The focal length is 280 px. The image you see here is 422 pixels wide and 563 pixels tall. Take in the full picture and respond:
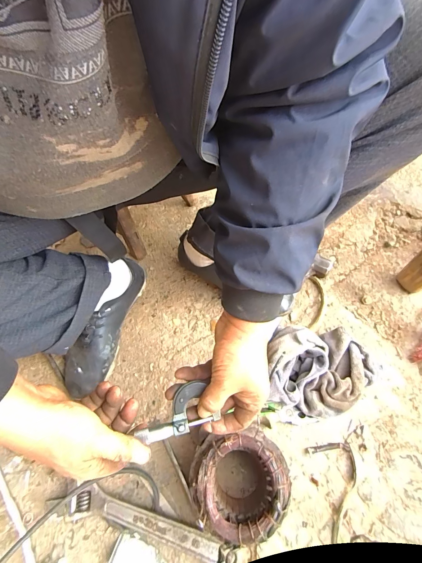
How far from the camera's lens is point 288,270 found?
0.885 feet

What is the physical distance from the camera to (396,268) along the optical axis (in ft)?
2.022

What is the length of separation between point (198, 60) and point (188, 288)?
0.484 meters

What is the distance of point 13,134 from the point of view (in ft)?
0.588

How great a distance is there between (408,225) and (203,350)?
0.570m

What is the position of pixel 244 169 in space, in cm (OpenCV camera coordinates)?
(3.0, -9.9, 25.1)

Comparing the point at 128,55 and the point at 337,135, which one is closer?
the point at 128,55

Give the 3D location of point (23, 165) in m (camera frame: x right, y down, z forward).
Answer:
(-0.128, -0.079, 0.192)

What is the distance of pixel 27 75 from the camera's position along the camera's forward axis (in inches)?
6.16

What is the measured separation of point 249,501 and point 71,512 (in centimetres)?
25.8

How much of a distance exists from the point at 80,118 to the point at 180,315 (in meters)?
0.442

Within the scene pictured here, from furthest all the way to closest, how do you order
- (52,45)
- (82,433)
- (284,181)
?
1. (82,433)
2. (284,181)
3. (52,45)

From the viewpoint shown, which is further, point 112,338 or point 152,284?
point 152,284

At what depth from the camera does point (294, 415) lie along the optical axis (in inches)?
18.31

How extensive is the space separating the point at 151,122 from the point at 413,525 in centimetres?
60.7

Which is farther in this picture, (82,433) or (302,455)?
(302,455)

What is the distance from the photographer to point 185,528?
15.22 inches

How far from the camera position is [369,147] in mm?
286

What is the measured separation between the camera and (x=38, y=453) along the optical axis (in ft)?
0.837

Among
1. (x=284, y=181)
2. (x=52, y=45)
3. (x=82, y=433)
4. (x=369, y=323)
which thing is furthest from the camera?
(x=369, y=323)

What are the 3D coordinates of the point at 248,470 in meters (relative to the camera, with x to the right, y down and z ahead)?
(0.059, 0.294, 0.440)

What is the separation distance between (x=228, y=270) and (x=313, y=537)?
0.411m

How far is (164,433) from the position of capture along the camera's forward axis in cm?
32.8
